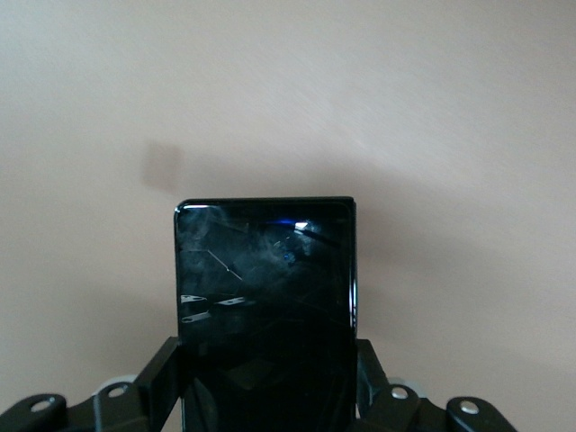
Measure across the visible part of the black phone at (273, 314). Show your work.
True size ≈ 6.7 cm
Opposite edges: (179, 316), (356, 314)
Size in pixels = √((356 − 179)² + (316 − 314)²) = 177 px
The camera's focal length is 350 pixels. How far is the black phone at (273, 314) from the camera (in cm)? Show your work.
Distance from the camera = focal length × true size ÷ size in pixels = 350 × 6.7 ÷ 177 = 13.2 cm
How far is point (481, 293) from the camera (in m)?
0.21
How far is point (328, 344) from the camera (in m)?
0.13
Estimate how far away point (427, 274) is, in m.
0.21
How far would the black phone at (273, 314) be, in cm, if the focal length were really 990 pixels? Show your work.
Distance from the camera = focal length × true size ÷ size in pixels = 990 × 6.7 ÷ 177 = 37.5 cm
